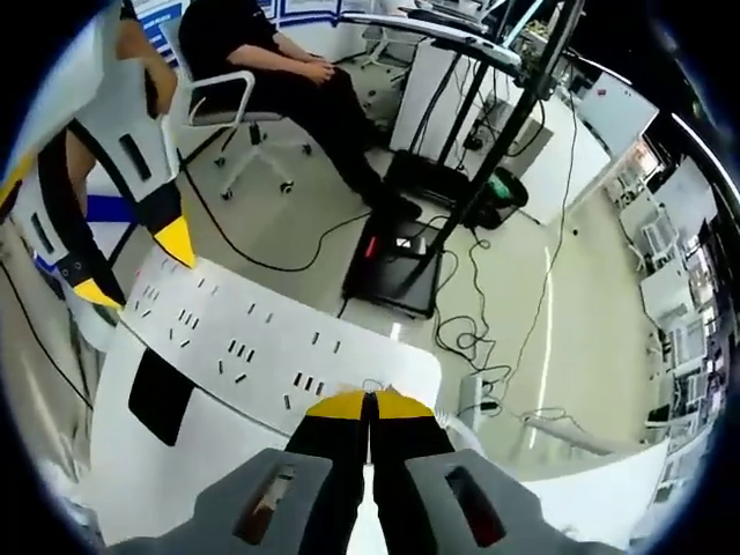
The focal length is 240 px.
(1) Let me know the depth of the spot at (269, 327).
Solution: 5.0 inches.
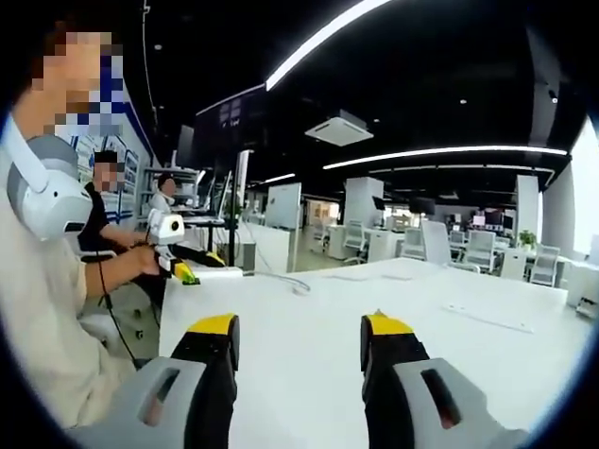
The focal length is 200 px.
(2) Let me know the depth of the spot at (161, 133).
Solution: 141.3 inches.
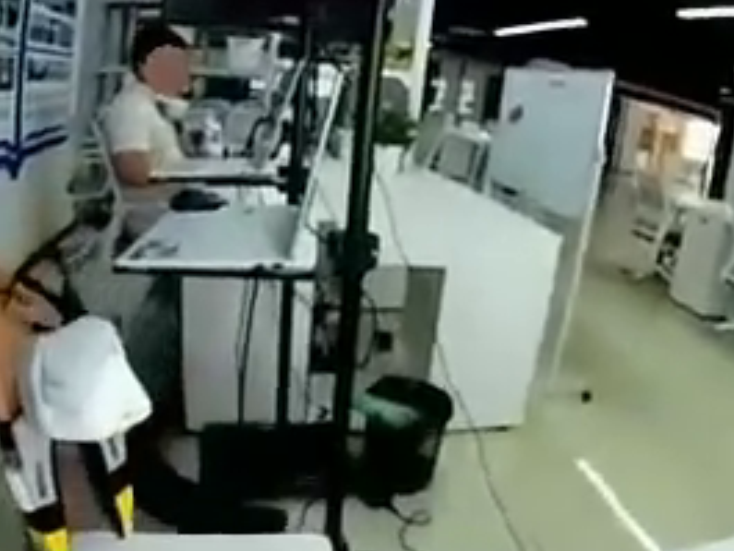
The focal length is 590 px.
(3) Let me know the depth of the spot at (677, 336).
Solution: 128.1 inches.
